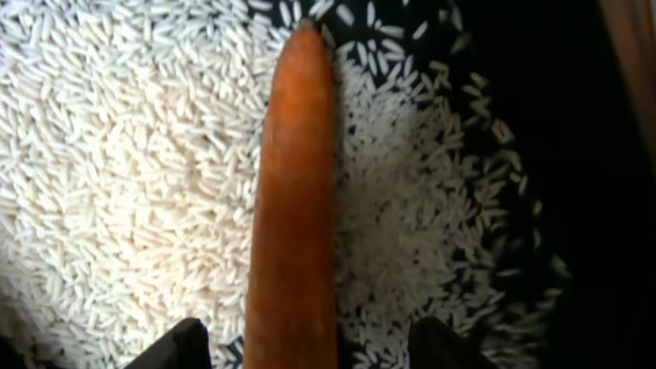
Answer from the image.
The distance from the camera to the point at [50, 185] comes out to 0.121 metres.
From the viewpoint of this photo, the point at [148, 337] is 0.134 metres away.
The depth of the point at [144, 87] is 0.122 metres.
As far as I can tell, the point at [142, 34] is 0.120 metres from the camera.
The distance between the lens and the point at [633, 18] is 0.144 metres.
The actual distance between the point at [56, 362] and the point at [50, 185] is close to 0.055 metres.
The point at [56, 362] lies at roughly 0.130 metres from the camera.
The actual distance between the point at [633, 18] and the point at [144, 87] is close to 0.153 metres.
